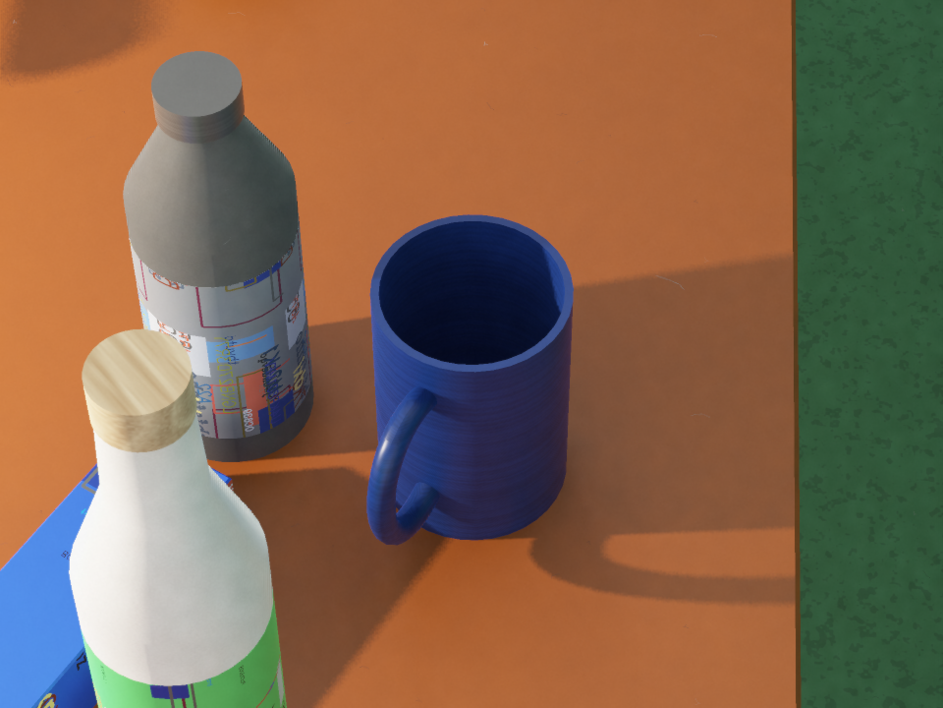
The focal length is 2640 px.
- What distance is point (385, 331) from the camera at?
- About 35.4 in
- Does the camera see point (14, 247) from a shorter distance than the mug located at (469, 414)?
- Nope
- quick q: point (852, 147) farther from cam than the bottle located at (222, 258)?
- Yep
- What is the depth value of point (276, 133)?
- About 43.0 in
